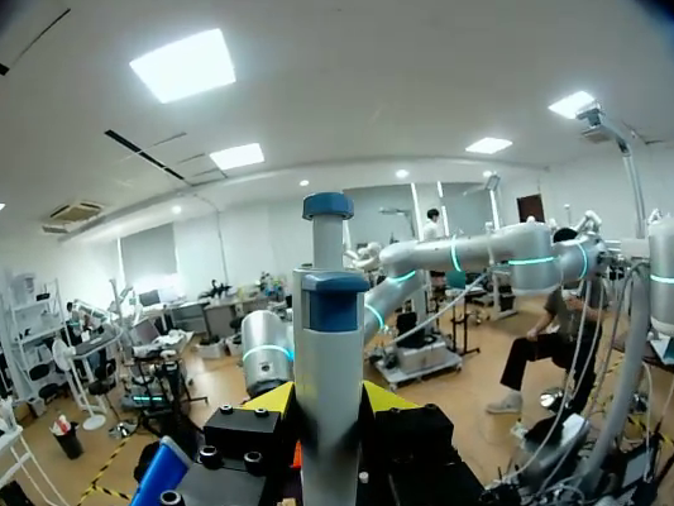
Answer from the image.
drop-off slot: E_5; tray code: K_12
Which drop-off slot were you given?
E_5
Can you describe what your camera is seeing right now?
My gripper is holding a grey and blue pipette-like object upright in a workshop or lab with robot arms, cluttered desks and a seated person on the right.
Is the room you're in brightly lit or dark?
Brightly lit
Find the distance between the smooth grey pipette at <329, 345> and the camera. Measure in metres. Just the number.
0.08
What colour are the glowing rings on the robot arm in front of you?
Light blue-green
